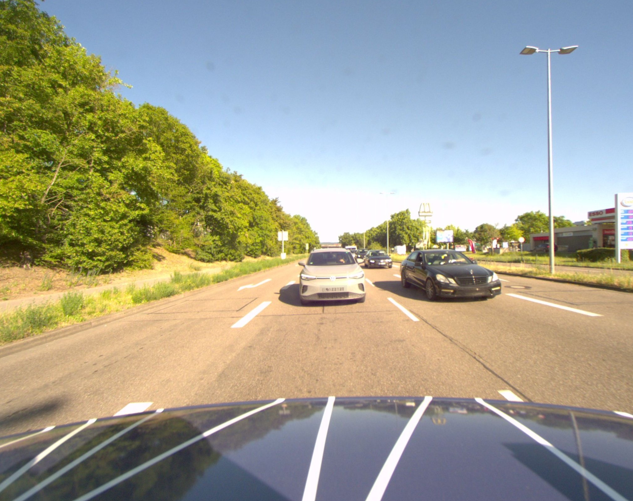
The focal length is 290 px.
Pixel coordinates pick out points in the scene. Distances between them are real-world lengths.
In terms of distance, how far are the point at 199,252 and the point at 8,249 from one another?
1218 centimetres

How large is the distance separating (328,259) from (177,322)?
15.3 ft

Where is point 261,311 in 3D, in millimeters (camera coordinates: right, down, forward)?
(-1561, 1753, 8297)

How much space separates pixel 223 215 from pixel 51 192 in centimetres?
1239

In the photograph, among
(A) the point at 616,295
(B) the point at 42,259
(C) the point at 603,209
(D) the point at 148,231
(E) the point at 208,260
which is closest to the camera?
(A) the point at 616,295

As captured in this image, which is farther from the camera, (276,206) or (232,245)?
(276,206)

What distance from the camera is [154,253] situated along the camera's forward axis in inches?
844

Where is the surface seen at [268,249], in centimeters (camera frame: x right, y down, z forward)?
(-798, -12, 4948)

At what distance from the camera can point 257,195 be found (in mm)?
39737

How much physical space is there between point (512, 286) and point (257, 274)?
1547 centimetres

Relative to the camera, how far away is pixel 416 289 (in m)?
11.1

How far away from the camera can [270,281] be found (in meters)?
16.5

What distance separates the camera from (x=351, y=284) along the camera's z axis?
7947 mm

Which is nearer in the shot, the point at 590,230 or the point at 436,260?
the point at 436,260

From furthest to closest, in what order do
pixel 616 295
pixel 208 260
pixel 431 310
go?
pixel 208 260
pixel 616 295
pixel 431 310

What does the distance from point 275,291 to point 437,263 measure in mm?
6728

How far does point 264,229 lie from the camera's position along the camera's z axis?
131 feet

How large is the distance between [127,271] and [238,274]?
553cm

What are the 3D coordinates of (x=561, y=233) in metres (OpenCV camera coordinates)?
(44.77, -2.99, 49.61)

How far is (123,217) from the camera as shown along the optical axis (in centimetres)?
1399

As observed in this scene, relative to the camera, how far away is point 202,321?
745 centimetres

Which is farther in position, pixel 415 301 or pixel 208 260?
pixel 208 260

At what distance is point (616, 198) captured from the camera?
24.7 m
